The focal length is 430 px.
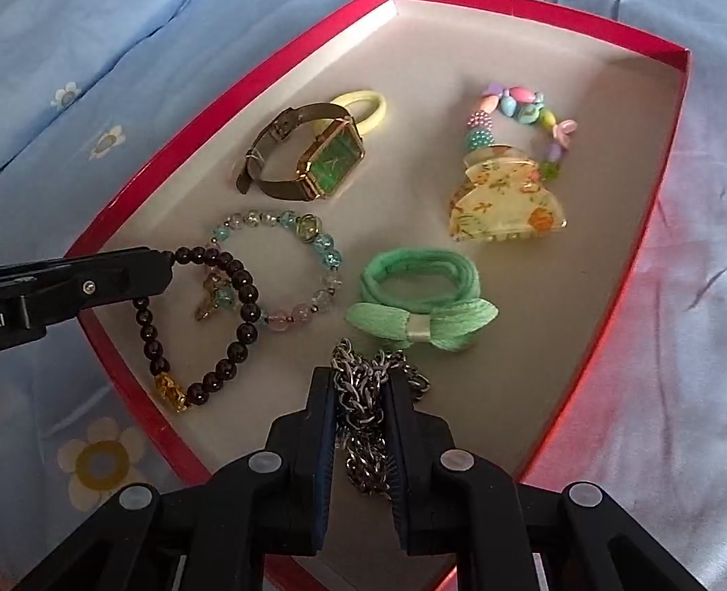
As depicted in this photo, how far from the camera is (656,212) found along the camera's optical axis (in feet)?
0.463

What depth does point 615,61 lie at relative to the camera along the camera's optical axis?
18.2cm

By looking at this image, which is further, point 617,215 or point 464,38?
point 464,38

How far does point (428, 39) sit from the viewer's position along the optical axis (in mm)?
233

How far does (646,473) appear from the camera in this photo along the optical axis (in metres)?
0.094

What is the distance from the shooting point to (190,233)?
19.3 centimetres

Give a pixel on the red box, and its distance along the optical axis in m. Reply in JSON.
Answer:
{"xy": [587, 210], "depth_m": 0.145}

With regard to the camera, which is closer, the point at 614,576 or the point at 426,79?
the point at 614,576

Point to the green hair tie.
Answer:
(419,304)

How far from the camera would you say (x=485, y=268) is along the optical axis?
14.4 centimetres

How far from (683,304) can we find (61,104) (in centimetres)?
67.1

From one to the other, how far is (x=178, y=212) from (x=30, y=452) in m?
0.161

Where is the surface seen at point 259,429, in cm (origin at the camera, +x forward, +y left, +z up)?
(13.7, 3.5, -4.6)

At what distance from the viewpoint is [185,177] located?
0.209 metres

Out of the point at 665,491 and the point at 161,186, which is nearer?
the point at 665,491

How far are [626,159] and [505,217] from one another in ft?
0.248

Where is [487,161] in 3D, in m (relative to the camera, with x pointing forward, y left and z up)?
(0.142, -0.045, 0.047)

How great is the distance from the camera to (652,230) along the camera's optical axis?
0.138 m

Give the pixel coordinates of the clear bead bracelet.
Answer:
[277,266]

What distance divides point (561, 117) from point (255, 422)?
18.7 cm
